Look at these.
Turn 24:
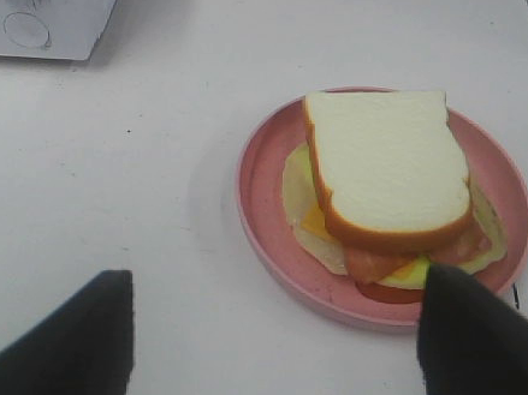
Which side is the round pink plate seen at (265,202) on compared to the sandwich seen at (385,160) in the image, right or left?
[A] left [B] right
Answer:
[A]
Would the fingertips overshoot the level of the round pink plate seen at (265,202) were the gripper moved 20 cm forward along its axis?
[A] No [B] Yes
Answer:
[A]
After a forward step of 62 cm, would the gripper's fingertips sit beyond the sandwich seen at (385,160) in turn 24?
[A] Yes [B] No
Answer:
[A]
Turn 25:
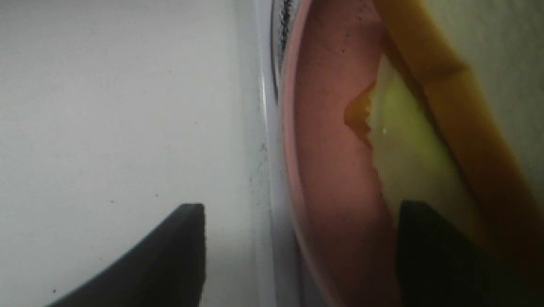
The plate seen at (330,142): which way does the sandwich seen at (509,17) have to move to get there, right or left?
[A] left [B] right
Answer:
[A]
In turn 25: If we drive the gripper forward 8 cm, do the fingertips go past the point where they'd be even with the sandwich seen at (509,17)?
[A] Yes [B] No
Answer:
[A]
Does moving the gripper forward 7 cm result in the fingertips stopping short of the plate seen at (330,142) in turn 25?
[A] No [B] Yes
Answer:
[A]
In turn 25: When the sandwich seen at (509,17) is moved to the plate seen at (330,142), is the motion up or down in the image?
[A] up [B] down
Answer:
[B]
